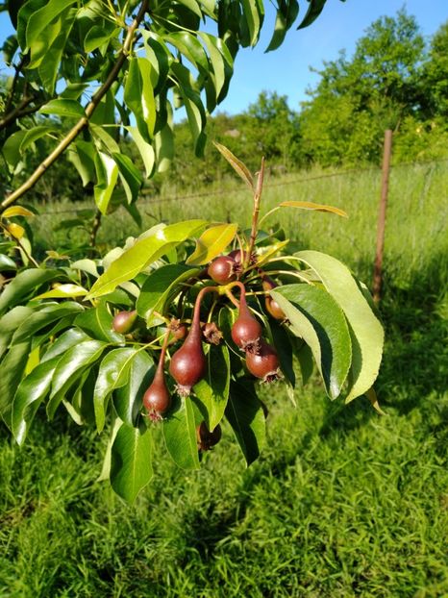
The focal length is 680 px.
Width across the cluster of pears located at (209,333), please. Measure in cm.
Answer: I'd say 11.5cm.
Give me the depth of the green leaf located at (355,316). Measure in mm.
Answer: 495mm from the camera.
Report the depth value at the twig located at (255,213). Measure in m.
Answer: It's about 0.497m away.
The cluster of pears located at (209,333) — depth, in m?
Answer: Depth: 0.494m.
